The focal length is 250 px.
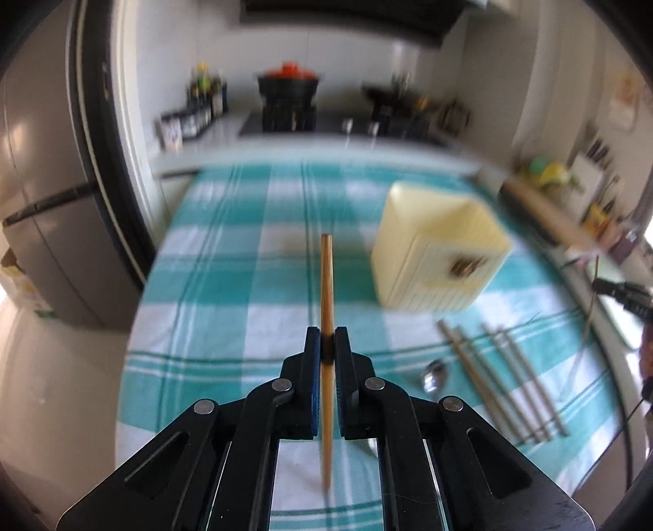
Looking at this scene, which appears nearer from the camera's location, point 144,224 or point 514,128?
point 144,224

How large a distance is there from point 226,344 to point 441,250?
0.266 m

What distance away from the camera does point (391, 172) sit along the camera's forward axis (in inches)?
25.53

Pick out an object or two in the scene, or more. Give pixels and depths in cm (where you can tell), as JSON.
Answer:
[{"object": "stove", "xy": [339, 123]}, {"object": "cream utensil holder", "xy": [441, 253], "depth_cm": 25.4}]

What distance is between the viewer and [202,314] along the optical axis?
11.73 inches

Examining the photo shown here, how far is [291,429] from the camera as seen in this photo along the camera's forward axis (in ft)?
0.219

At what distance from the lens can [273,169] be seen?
59.2 cm

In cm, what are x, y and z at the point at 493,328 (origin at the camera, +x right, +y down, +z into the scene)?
(26.3, 9.0, 32.1)

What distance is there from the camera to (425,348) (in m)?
0.296

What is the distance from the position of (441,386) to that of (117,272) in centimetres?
99.2

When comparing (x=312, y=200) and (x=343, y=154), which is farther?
(x=343, y=154)

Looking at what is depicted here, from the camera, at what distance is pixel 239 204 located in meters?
0.477

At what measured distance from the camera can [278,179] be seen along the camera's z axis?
1.843 feet

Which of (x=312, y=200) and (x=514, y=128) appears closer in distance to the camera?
(x=312, y=200)

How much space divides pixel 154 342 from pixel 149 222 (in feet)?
1.608

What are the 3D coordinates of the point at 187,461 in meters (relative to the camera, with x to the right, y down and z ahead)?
(-0.036, 0.050, 0.044)

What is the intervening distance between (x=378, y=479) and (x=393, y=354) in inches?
5.99

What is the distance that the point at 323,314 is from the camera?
0.133m
